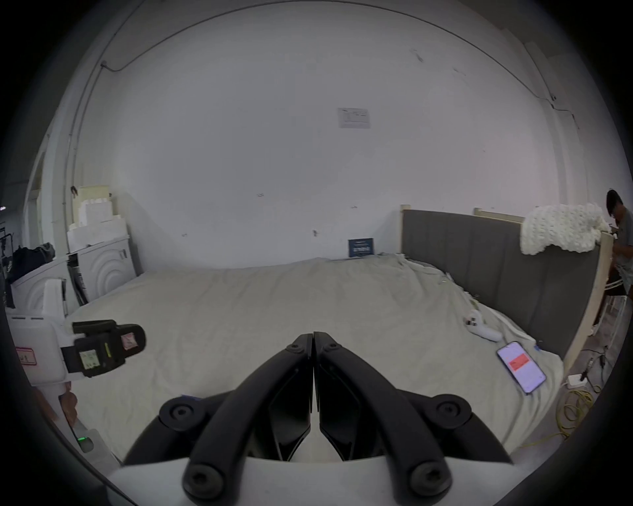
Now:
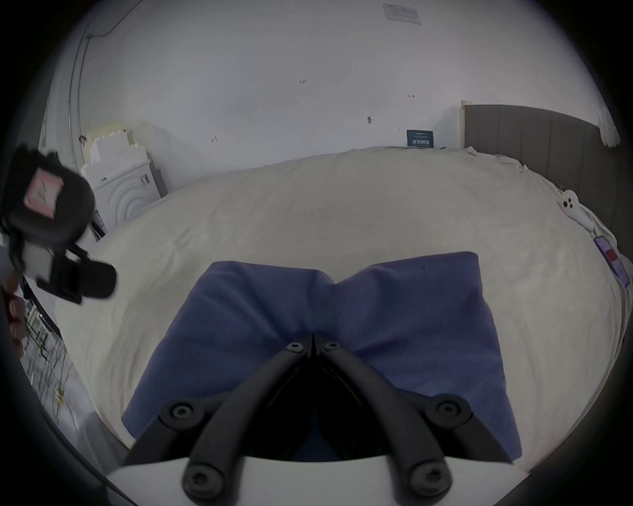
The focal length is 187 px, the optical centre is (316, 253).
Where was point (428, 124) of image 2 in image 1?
[369, 230]
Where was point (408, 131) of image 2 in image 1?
[350, 241]
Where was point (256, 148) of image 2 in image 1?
[219, 249]
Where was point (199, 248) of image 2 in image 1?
[171, 370]
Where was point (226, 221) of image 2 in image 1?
[186, 351]
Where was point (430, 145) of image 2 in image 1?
[370, 251]
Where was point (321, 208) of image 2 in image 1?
[241, 356]
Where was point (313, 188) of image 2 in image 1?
[243, 331]
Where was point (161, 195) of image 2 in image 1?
[137, 273]
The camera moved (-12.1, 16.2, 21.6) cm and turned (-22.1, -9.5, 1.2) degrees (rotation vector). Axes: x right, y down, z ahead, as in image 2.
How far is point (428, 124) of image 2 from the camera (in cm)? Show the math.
Match in image 1: (369, 230)
Lens distortion: too large to triangulate
Depth ≈ 80.7 cm
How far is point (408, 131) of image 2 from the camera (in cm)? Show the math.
Match in image 1: (350, 241)
Lens distortion: too large to triangulate
Depth ≈ 86.0 cm
